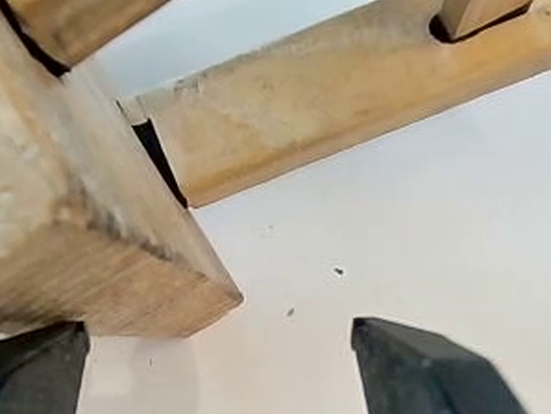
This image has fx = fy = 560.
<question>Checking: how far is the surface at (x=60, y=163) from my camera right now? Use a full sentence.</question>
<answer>Along the camera's viewing axis, the surface at (x=60, y=163) is 2.7 inches out.</answer>
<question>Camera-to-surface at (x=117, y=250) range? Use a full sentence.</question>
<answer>In camera coordinates, the surface at (x=117, y=250) has a depth of 3.2 inches.</answer>
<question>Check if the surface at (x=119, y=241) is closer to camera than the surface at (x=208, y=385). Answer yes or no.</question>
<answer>Yes.</answer>
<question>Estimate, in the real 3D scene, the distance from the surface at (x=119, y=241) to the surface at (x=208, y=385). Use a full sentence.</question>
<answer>The distance of the surface at (x=119, y=241) from the surface at (x=208, y=385) is about 4.1 inches.</answer>
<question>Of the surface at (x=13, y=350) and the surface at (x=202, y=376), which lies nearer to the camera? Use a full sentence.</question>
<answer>Depth-wise, of the surface at (x=13, y=350) and the surface at (x=202, y=376), the nearer is the surface at (x=13, y=350).</answer>
